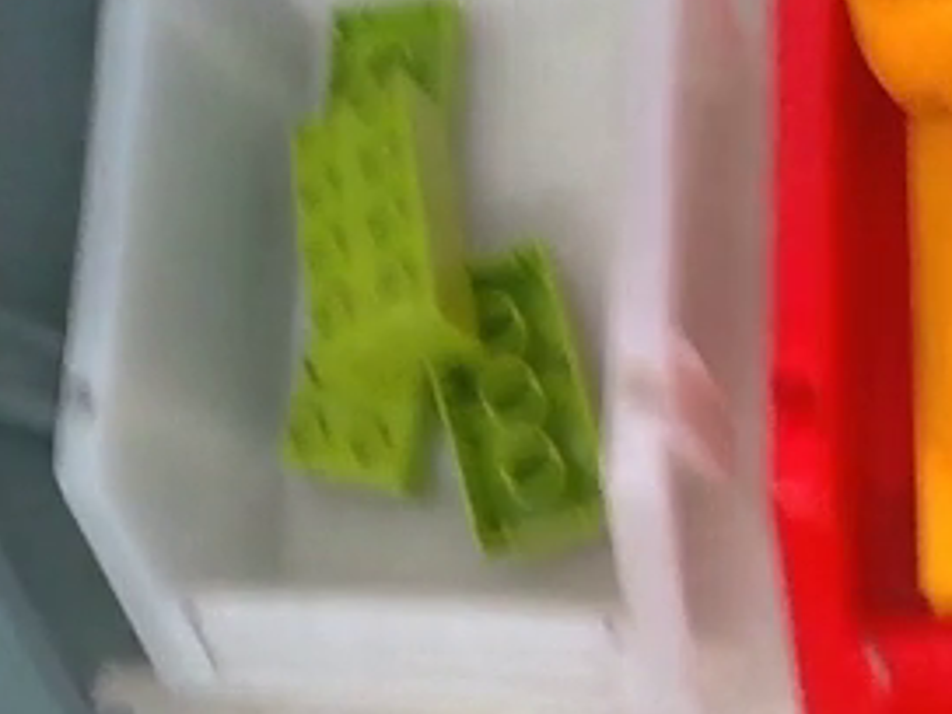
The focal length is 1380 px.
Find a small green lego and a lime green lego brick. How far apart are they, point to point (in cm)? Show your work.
Small green lego: pixel (351, 435), depth ≈ 30.9 cm
Lime green lego brick: pixel (516, 407), depth ≈ 29.8 cm
Offset in the image plane ≈ 3.6 cm
Depth offset = 30.9 - 29.8 = 1.1 cm
Total distance = sqrt(offset in the image plane^2 + depth offset^2) = sqrt(3.6^2 + 1.1^2) = 3.8 cm
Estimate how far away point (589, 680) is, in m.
0.270
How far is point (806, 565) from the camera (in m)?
0.227
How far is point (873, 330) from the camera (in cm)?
24.8
